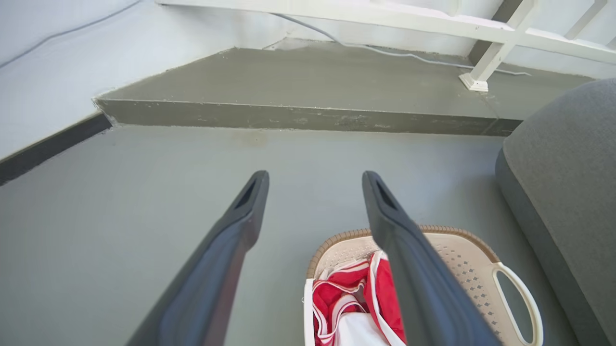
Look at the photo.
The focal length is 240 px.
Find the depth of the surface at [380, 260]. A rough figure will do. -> Around 14 inches.
